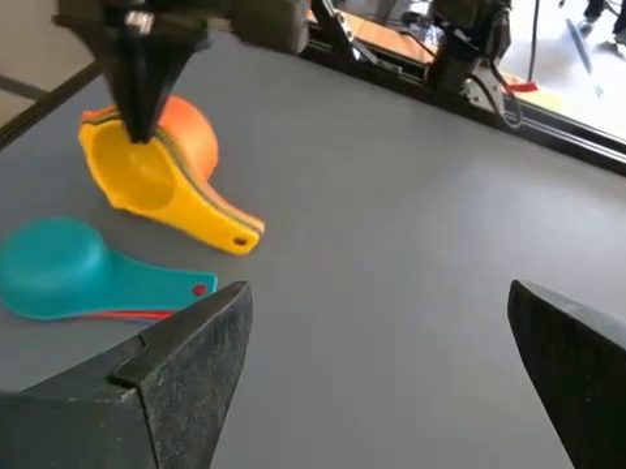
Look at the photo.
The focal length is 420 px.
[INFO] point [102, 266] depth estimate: 29.6 centimeters
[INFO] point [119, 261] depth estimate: 31.8 centimeters
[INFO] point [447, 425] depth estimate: 28.7 centimeters
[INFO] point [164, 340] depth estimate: 7.6 centimeters
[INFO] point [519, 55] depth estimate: 266.3 centimeters
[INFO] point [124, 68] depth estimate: 25.5 centimeters
